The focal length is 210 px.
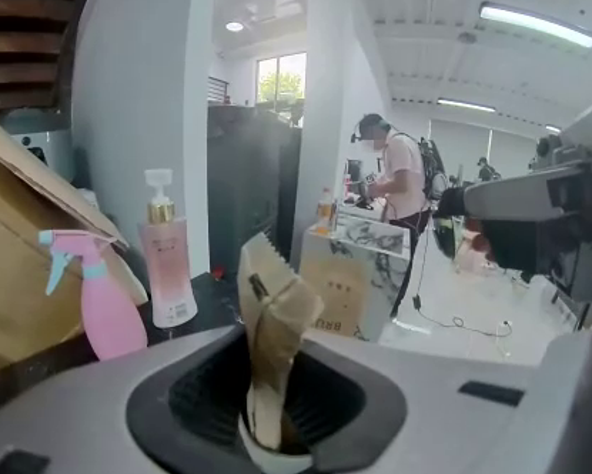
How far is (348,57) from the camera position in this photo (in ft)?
3.407

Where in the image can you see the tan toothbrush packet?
[271, 331]

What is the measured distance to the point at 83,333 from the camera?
244 millimetres

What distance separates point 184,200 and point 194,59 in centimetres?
45.0

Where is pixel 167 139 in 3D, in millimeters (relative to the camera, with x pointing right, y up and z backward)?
(-412, 321, -582)

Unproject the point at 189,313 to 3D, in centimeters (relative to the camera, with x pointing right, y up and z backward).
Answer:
(-18.2, -13.6, -33.5)

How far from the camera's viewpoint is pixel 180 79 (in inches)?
19.16

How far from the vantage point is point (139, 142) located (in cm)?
66.5

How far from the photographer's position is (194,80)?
50.9cm

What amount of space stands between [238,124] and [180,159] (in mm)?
346

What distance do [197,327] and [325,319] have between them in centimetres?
83.5

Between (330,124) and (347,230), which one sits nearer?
(330,124)

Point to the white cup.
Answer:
(274, 460)

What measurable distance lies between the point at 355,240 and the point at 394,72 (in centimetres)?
403.4

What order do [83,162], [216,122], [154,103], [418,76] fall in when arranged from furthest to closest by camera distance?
[418,76], [83,162], [216,122], [154,103]

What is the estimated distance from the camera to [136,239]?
889 millimetres

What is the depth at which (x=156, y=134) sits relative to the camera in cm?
60.2

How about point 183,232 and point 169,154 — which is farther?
point 169,154

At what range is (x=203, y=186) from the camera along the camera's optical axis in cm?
66.9
